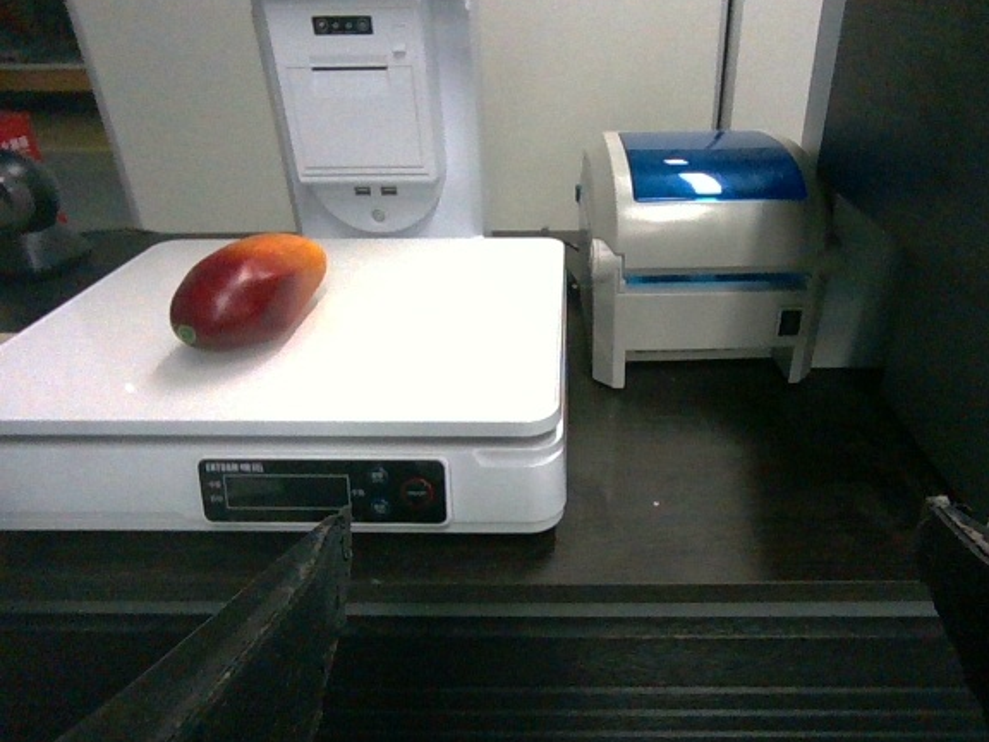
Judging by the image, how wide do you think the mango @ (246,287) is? 9.5 centimetres.
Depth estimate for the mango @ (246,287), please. 39.2 centimetres.
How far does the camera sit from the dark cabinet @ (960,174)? 30.4 centimetres.
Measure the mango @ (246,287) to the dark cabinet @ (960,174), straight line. 36.6 centimetres.
